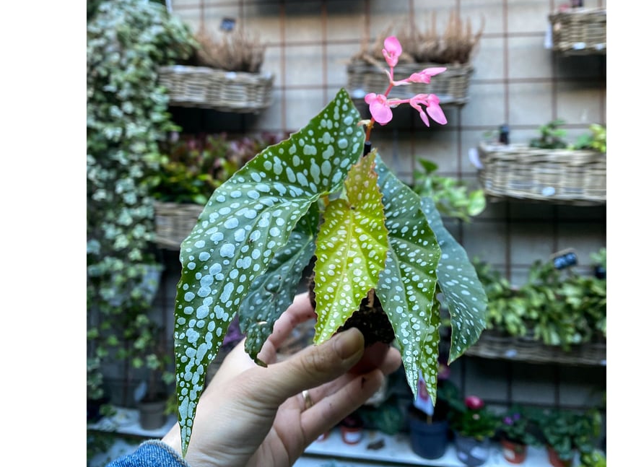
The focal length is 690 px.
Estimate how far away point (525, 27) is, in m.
2.207
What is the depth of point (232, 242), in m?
0.915
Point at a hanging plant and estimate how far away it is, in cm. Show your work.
Position in the image: (124, 174)
Opposite edges: (101, 396), (133, 1)
Size in pixels = sqrt((133 - 101)^2 + (396 - 1)^2) = 396 px
True size: about 121.5 cm
Depth = focal length * true size / size in pixels = 690 * 121.5 / 396 = 211.7 cm
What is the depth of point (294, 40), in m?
2.330
